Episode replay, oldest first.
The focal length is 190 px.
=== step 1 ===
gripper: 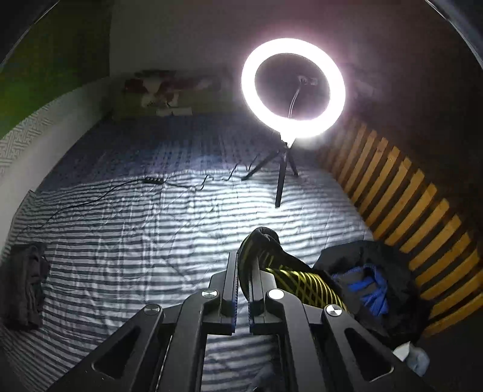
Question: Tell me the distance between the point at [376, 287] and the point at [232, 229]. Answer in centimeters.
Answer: Approx. 38.2 cm.

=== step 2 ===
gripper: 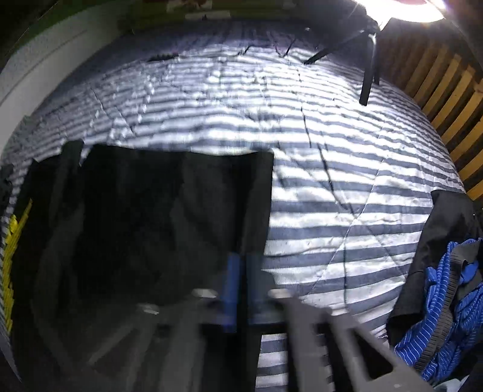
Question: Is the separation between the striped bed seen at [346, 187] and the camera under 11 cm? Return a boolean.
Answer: False

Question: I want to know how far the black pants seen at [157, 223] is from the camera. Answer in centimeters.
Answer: Approx. 13.8 cm.

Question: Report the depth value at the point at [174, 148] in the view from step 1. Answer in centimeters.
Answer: Approx. 72.2 cm.

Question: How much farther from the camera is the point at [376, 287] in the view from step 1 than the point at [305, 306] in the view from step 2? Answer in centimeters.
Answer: 24.4 cm.

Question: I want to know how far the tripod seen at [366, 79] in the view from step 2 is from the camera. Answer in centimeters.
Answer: Approx. 20.3 cm.

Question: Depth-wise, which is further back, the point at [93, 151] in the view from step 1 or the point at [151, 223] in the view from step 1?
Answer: The point at [93, 151] in the view from step 1.

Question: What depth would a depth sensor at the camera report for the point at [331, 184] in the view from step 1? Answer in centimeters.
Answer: Approx. 64.1 cm.

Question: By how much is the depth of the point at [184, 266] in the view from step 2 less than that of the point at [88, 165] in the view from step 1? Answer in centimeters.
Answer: 47.6 cm.

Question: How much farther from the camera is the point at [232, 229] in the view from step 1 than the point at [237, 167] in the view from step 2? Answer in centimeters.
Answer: 30.1 cm.

